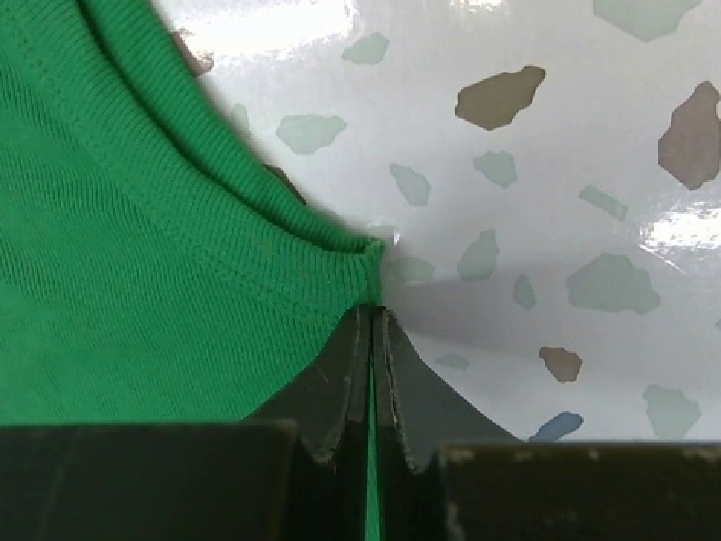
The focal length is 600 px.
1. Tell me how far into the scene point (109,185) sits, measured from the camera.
16.4 cm
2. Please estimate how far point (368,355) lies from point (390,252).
4.0 cm
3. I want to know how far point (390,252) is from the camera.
14.8 cm
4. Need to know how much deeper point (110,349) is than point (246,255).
3.5 cm
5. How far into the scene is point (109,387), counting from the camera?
20.0 cm
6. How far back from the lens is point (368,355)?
11.4 cm
